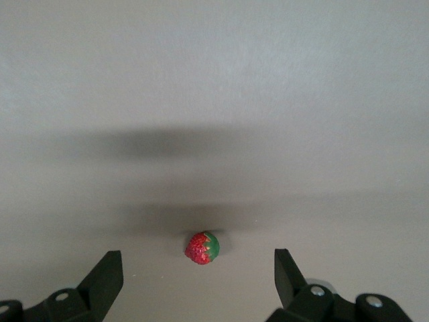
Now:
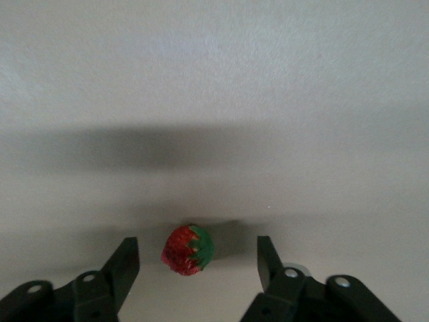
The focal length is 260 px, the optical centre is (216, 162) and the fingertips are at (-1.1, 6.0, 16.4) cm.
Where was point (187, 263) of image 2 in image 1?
[202, 256]
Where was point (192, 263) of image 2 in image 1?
[205, 256]
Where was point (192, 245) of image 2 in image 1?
[206, 245]
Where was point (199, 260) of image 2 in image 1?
[210, 254]
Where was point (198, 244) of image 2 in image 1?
[209, 244]
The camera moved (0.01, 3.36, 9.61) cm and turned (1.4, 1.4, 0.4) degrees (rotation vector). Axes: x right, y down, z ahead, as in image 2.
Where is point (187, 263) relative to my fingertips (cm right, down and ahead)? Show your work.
In image 1: (202, 256)
Lens distortion: small
Without the rotation = (202, 256) rotated by (-1.4, -1.4, -0.4) degrees = (196, 264)
Parallax in x = 196 − 187 = 9 px, too small to triangulate
Estimated depth ≈ 15.6 cm
Right of the camera = (x − centre x) × depth / focal length = (187 − 216) × 15.6 / 260 = -1.7 cm
Down from the camera = (y − centre y) × depth / focal length = (263 − 162) × 15.6 / 260 = 6.1 cm
Offset = (right, down, depth) − fingertips = (-1.7, 6.1, 15.6) − (-1.1, 6.0, 16.4) = (-0.6, 0.1, -0.8) cm
Between the fingers? yes
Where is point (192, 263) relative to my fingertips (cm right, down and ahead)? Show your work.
In image 1: (205, 256)
Lens distortion: small
Without the rotation = (205, 256) rotated by (-1.4, -1.4, -0.4) degrees = (199, 263)
Parallax in x = 199 − 192 = 7 px, too small to triangulate
Estimated depth ≈ 15.6 cm
Right of the camera = (x − centre x) × depth / focal length = (192 − 216) × 15.6 / 260 = -1.4 cm
Down from the camera = (y − centre y) × depth / focal length = (263 − 162) × 15.6 / 260 = 6.1 cm
Offset = (right, down, depth) − fingertips = (-1.4, 6.1, 15.6) − (-1.1, 6.0, 16.4) = (-0.3, 0.1, -0.8) cm
Between the fingers? yes
